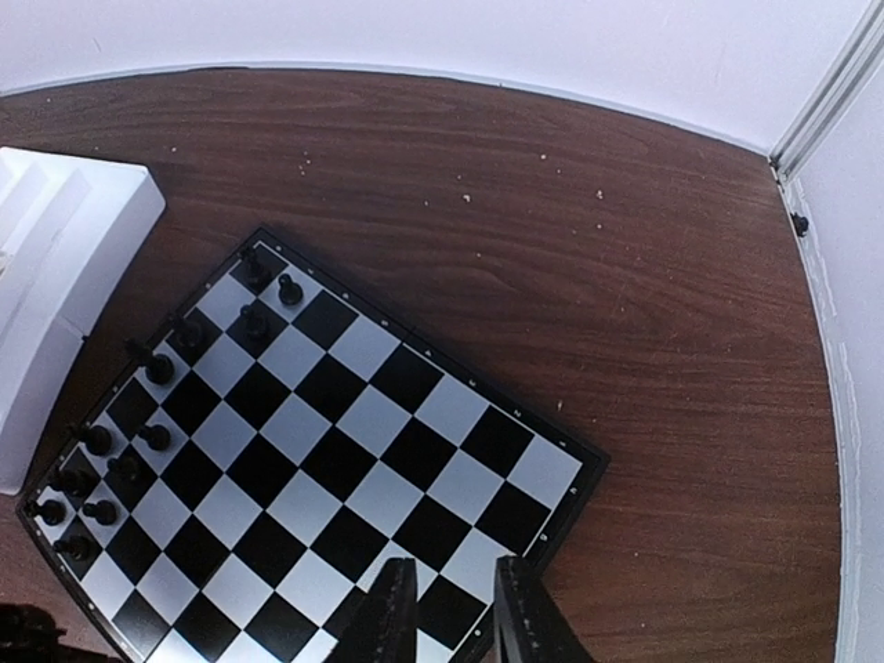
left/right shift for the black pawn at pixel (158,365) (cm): left: 18.1
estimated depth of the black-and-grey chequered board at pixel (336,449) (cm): 24.9
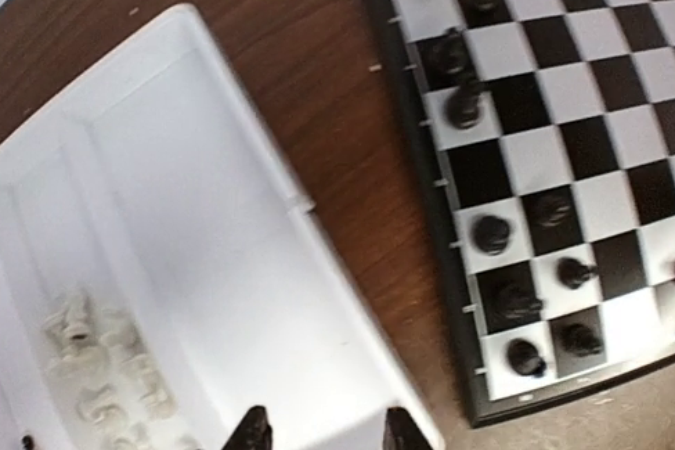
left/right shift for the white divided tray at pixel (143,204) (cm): left: 11.1
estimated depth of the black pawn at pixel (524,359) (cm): 19.8
